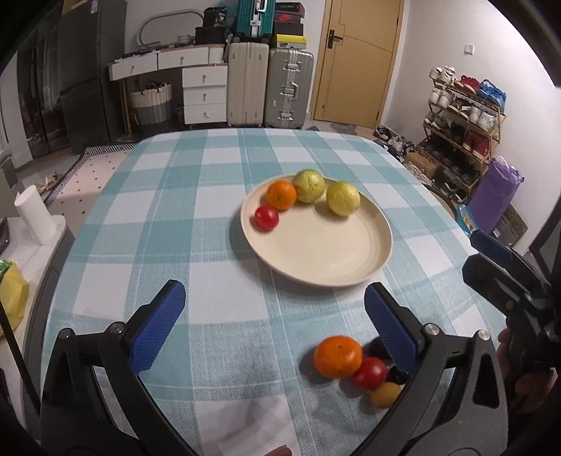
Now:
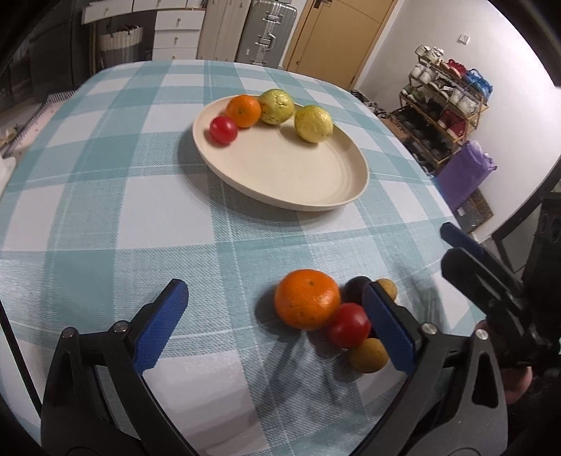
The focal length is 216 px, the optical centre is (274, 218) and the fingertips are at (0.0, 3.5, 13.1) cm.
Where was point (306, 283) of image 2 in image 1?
[336, 347]
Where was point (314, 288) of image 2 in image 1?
[342, 350]
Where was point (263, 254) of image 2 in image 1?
[305, 323]
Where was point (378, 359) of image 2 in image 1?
[392, 396]
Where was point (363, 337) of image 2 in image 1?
[380, 382]
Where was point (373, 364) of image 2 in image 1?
[388, 400]
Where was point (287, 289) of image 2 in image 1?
[322, 351]
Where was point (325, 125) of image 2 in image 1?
[353, 200]
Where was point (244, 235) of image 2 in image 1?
[290, 309]
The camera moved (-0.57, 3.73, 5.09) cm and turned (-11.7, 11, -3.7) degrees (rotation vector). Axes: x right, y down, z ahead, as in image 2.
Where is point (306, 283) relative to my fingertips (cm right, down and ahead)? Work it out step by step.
In image 1: (336, 347)
Lens distortion: too large to triangulate
Estimated depth: about 13.0 cm
Right of the camera = (x - centre x) * depth / focal length = (306 - 274) * 13.0 / 216 = 1.9 cm
Down from the camera = (y - centre y) * depth / focal length = (283 - 218) * 13.0 / 216 = 3.9 cm
Offset = (right, down, depth) - fingertips = (1.9, 3.9, 13.0) - (0.0, 3.5, 13.1) = (1.9, 0.4, -0.1) cm
Between the fingers? maybe
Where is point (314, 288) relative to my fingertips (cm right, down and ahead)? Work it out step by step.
In image 1: (342, 350)
Lens distortion: too large to triangulate
Estimated depth: about 12.8 cm
Right of the camera: about 2.5 cm
Down from the camera: about 4.3 cm
Offset = (right, down, depth) - fingertips = (2.5, 4.3, 12.8) - (0.0, 3.5, 13.1) = (2.5, 0.8, -0.3) cm
Between the fingers? maybe
